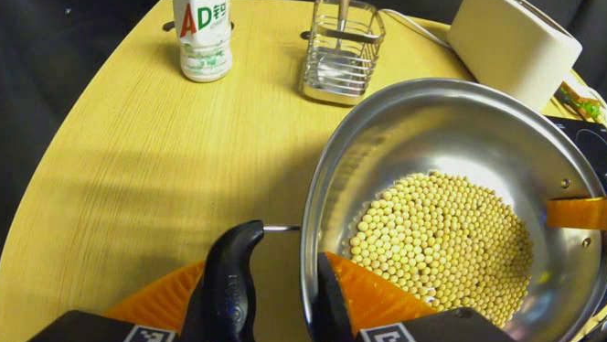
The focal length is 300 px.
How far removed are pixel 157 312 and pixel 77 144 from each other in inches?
9.36

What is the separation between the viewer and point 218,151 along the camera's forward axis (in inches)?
10.18

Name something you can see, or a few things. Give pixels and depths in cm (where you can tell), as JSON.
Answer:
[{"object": "black side handle", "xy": [235, 295], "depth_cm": 10.7}, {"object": "white bottle", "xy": [202, 6], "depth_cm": 22.3}, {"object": "wire holder", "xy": [342, 52]}, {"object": "wooden tabletop", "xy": [141, 157], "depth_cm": 23.6}]

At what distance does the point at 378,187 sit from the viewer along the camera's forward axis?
21.8 cm

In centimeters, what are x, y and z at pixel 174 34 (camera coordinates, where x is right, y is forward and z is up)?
(-19.0, 35.8, 22.7)

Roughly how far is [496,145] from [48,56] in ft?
2.688

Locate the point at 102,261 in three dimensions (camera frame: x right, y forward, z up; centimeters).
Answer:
(-14.7, 17.6, -8.6)

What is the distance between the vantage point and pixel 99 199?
20.3 centimetres

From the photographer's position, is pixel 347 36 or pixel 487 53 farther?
pixel 487 53

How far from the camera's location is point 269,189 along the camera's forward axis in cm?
24.6

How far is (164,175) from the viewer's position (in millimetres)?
232

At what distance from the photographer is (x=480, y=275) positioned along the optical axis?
0.638ft

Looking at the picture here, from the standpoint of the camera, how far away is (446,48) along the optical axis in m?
0.468

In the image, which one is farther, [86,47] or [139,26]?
[86,47]

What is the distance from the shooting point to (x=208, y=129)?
0.271 metres

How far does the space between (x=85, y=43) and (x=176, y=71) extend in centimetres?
43.1

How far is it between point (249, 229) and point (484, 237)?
0.202 meters

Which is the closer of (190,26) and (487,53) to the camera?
(190,26)
